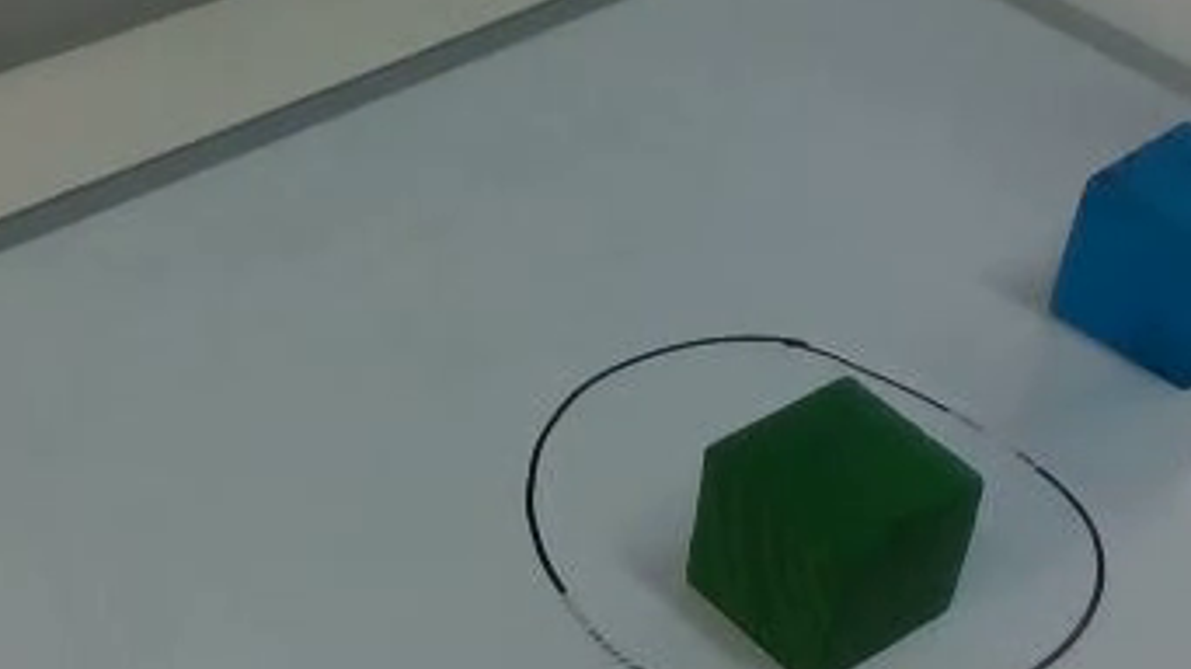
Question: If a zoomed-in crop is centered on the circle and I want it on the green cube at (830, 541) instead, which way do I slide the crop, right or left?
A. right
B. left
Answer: A

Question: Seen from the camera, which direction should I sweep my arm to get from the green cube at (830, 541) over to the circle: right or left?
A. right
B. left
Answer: B

